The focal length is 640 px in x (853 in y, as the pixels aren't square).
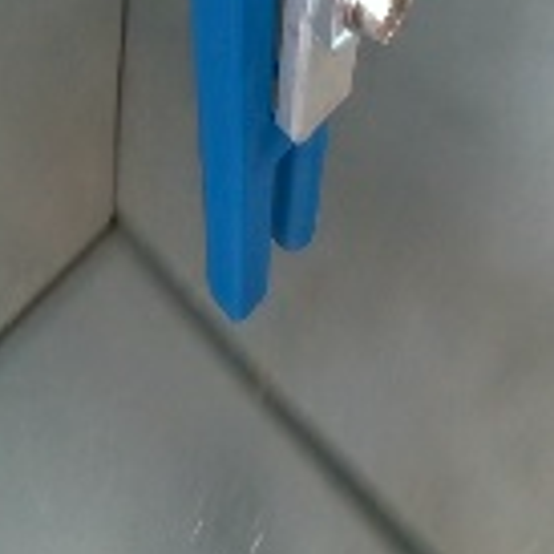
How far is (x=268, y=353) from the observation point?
0.28 metres

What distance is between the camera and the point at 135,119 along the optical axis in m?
0.31

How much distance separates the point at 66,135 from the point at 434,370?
7.29 inches

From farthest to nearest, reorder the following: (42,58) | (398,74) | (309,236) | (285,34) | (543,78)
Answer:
(42,58), (398,74), (543,78), (309,236), (285,34)

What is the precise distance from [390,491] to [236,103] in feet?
0.55

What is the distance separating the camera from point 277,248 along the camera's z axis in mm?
281

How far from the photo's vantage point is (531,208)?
0.785 ft

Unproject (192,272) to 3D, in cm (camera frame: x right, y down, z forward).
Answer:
(-4.1, -0.2, 30.0)

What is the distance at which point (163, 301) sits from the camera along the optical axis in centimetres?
30.9

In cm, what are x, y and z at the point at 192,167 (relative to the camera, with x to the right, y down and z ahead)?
(-4.1, -3.9, 29.9)

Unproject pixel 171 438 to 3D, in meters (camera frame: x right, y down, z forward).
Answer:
(-0.046, 0.052, 0.280)

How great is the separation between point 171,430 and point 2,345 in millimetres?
87

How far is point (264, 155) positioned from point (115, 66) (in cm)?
18.8

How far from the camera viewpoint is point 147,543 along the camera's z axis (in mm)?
260

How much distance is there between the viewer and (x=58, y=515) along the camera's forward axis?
0.857 ft

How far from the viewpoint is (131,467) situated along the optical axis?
273mm

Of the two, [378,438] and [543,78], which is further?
[378,438]

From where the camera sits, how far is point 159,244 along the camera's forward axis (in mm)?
307

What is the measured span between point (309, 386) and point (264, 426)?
1.02 inches

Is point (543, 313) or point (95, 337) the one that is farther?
point (95, 337)

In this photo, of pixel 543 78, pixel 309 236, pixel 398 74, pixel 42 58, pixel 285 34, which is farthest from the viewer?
pixel 42 58

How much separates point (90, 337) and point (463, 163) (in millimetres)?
175
